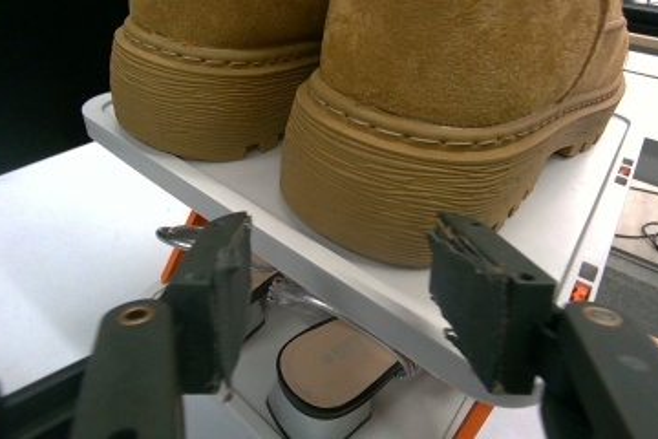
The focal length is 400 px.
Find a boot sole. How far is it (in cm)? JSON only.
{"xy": [201, 99], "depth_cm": 15.7}
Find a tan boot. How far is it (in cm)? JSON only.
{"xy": [457, 88], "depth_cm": 11.4}
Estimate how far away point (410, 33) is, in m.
0.112
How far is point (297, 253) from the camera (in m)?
0.130
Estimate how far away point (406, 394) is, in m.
0.266
